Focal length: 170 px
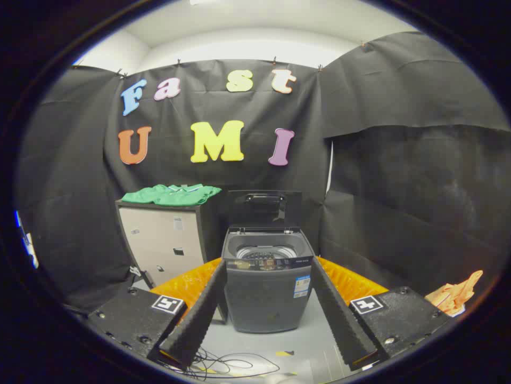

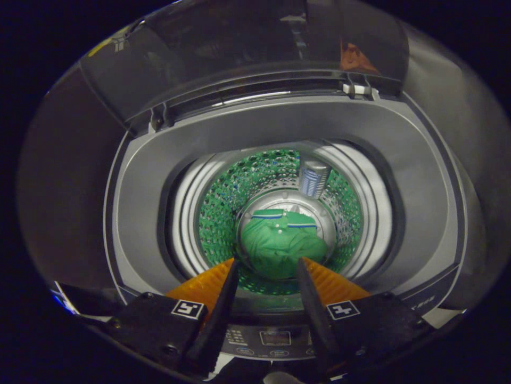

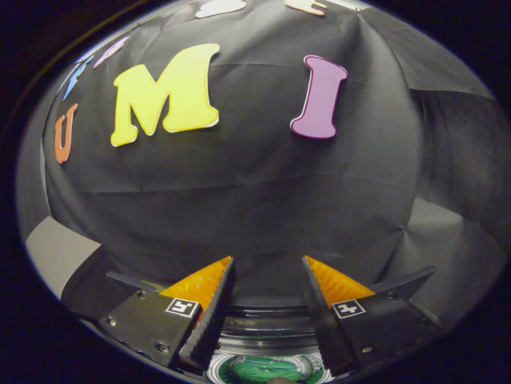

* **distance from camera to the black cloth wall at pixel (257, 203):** 0.477 m
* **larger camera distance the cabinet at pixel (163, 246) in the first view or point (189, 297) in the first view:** the cabinet at pixel (163, 246) in the first view
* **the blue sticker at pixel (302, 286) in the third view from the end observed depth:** 0.600 m
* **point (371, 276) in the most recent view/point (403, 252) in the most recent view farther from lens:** point (371, 276) in the most recent view
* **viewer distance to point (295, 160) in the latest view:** 0.427 m
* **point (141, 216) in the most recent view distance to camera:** 0.479 m
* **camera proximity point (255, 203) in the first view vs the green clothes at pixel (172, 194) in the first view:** the green clothes at pixel (172, 194) in the first view
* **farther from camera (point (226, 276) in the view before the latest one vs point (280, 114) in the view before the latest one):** point (280, 114) in the view before the latest one
